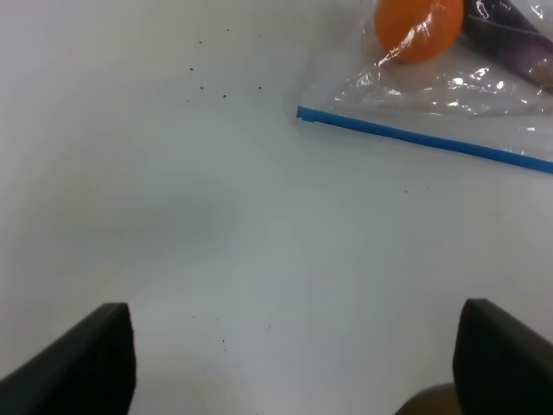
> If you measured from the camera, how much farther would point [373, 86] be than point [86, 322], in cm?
Around 18.4 cm.
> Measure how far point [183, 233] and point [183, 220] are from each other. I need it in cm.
Around 0.7 cm.
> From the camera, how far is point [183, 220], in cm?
Around 27.7 cm.
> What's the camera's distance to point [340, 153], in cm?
Around 28.8 cm.
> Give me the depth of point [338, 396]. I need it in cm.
Around 26.5 cm.
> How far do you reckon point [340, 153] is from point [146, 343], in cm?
Around 14.3 cm.
